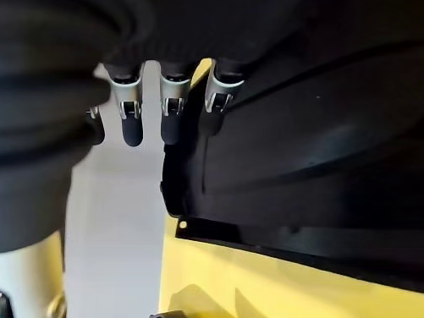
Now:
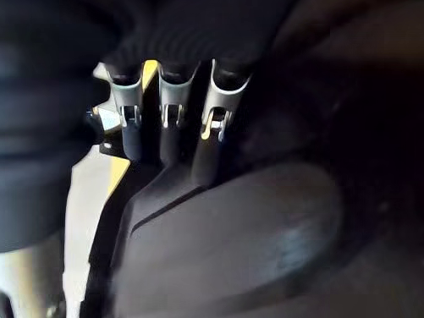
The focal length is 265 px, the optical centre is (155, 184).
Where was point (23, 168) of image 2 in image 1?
on the gripper
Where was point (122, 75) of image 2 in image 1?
on the gripper
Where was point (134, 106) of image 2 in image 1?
on the gripper
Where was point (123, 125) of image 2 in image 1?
on the gripper
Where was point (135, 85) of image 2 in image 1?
on the gripper
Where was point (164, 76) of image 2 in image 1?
on the gripper
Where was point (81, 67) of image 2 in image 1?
on the gripper
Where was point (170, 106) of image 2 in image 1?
on the gripper
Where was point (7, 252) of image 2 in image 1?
on the gripper
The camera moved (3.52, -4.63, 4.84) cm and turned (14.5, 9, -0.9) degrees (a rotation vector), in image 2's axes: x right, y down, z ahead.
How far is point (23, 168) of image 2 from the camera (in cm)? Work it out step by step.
Same point in image 1: it moves with the camera, so can't triangulate
Estimated depth: about 5.7 cm
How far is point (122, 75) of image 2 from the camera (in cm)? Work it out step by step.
Same point in image 1: it moves with the camera, so can't triangulate
Estimated depth: about 11.8 cm
